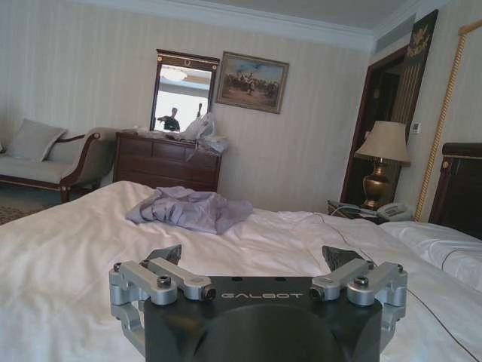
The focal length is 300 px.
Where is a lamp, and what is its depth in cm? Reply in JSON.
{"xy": [383, 161], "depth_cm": 238.6}
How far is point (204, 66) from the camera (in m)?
3.479
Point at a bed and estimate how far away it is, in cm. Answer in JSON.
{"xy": [61, 250], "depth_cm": 80.7}
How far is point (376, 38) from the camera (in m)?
3.394
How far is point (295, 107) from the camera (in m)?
3.600
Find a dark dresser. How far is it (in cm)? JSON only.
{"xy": [166, 160], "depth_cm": 321.4}
